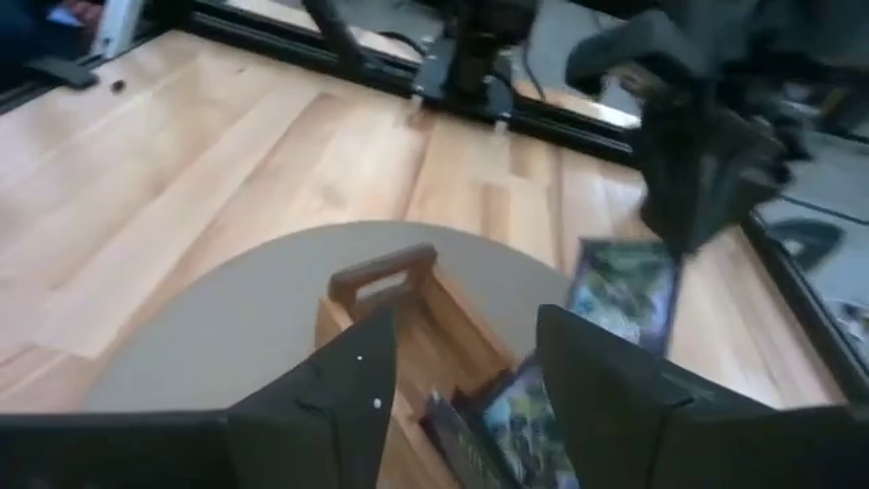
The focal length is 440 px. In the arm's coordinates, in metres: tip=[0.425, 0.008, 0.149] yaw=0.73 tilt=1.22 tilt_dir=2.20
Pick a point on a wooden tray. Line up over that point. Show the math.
Wooden tray: at (454, 355)
Going straight down, the gripper lands: below the picture
Gap right in the picture: about 0.041 m
Gap up in the picture: about 0.092 m
Picture right, in the arm's axes = (cos(yaw), sin(yaw)) = (cos(0.73), sin(0.73)) = (0.745, 0.667)
Picture up, in the arm's axes = (-sin(yaw), cos(yaw)) = (-0.667, 0.745)
Move = gap right * picture right + gap up * picture up = 0.041 * (0.745, 0.667) + 0.092 * (-0.667, 0.745) = (-0.031, 0.096) m
Target = tip + move = (0.425, 0.008) + (-0.031, 0.096) = (0.394, 0.104) m
Length of the move = sqrt((-0.031)^2 + 0.096^2) = 0.101 m
Lined up before the move (within 0.02 m)? 0.101 >= 0.02, so no
